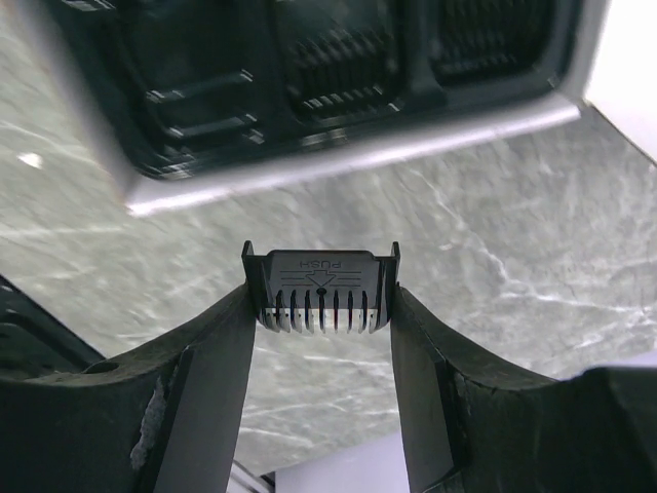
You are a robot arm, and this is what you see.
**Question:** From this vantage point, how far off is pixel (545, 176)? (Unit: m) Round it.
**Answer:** 0.27 m

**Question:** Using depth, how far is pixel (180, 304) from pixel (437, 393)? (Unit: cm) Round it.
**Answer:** 26 cm

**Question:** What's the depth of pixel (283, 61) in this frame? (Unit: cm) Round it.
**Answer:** 16 cm

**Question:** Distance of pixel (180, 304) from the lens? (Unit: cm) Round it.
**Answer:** 29 cm

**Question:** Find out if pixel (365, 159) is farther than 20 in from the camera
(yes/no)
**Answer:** no

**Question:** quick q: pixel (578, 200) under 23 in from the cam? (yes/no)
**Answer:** yes

